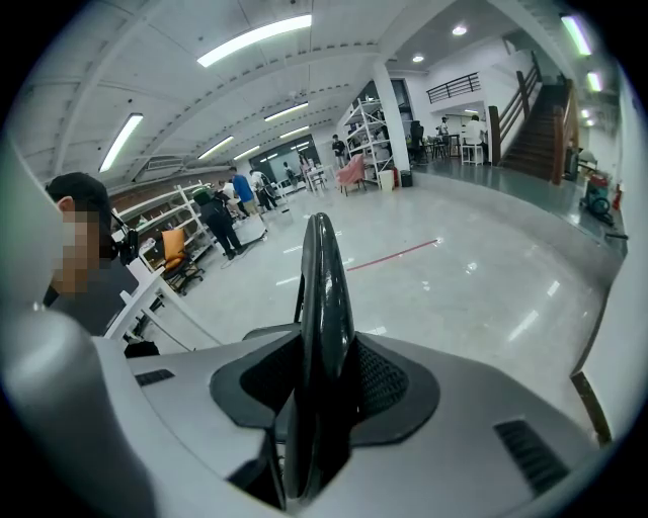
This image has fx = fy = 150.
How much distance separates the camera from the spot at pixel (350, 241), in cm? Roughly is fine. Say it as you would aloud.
one hundred seventy-five centimetres
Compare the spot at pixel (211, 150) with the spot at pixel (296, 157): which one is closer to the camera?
the spot at pixel (211, 150)
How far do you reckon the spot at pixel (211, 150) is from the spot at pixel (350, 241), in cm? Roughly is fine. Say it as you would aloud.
four hundred seventy-two centimetres
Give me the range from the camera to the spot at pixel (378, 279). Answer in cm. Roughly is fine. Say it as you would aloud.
one hundred fifteen centimetres
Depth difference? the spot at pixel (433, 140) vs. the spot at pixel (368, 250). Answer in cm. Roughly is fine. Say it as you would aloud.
two hundred twelve centimetres
